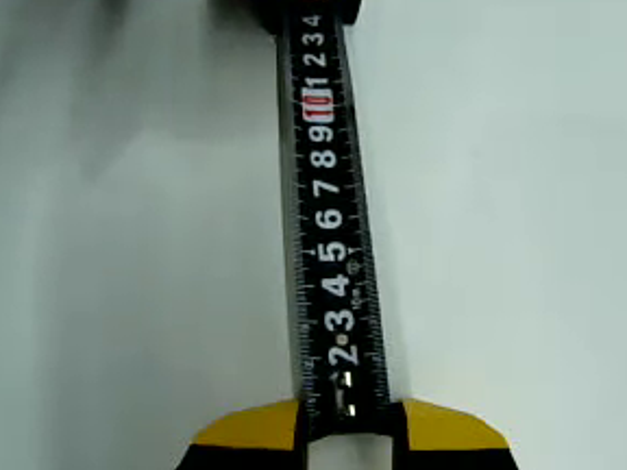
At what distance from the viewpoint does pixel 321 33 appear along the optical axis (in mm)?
151

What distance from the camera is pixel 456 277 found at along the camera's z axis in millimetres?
140

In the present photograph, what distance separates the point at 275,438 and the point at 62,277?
11.2 centimetres

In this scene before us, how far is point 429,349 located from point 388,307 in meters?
0.018

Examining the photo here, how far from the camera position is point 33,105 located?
181 mm

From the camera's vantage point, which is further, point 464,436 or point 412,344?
point 412,344

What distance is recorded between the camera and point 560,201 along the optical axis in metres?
0.142

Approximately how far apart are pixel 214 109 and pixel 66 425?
0.434ft

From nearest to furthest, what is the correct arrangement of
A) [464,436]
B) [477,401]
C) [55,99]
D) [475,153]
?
1. [464,436]
2. [477,401]
3. [475,153]
4. [55,99]

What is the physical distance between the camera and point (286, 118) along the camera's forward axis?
139 millimetres

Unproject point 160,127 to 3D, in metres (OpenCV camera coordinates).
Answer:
(-0.060, -0.040, 0.168)

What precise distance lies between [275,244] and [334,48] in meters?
0.069

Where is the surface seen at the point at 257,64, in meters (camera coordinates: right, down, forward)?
(-0.023, -0.066, 0.171)

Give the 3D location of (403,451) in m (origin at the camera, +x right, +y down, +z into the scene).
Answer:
(0.017, 0.045, 0.086)

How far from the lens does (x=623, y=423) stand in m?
0.119

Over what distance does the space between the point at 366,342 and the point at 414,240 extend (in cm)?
4.4

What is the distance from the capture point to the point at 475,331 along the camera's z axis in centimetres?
13.5

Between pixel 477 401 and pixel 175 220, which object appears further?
pixel 175 220

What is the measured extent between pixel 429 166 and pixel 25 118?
17.9cm

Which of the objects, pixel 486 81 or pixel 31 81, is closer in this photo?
pixel 486 81

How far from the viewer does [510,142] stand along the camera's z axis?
0.490ft

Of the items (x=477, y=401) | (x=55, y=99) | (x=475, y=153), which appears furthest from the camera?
(x=55, y=99)

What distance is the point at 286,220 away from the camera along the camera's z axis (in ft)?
0.452
